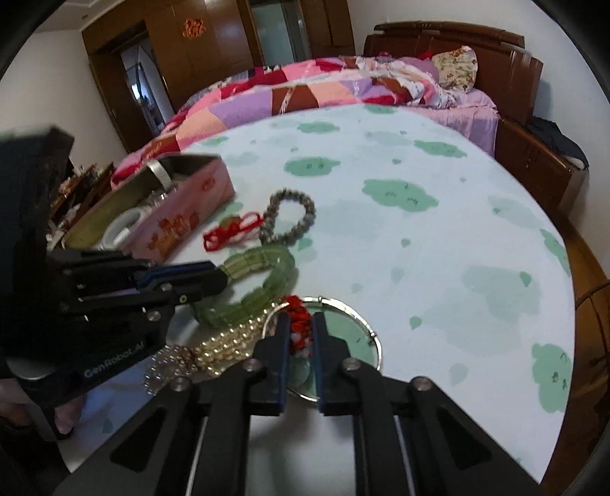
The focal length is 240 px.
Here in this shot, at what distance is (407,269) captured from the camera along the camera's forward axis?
145 millimetres

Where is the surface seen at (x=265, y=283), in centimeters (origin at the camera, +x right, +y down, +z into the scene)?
(-2.0, 1.4, 14.5)

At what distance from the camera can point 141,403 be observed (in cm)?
10.9

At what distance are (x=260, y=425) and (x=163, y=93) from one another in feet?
16.601

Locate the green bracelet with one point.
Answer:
[267,256]

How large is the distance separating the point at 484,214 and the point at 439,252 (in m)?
0.071

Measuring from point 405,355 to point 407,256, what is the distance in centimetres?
7.0

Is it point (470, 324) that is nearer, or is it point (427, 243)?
point (470, 324)

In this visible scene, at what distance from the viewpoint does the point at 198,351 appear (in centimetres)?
12.8

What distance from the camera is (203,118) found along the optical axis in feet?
2.410

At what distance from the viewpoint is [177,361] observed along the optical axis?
128 mm

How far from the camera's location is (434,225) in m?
0.162

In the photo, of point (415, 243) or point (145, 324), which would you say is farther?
point (415, 243)

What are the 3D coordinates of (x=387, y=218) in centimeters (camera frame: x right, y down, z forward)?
(7.3, -3.4, 17.8)

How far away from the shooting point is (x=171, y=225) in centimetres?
19.3

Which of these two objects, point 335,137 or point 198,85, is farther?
point 198,85

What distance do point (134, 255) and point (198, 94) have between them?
1980 mm

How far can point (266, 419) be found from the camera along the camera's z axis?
102 mm
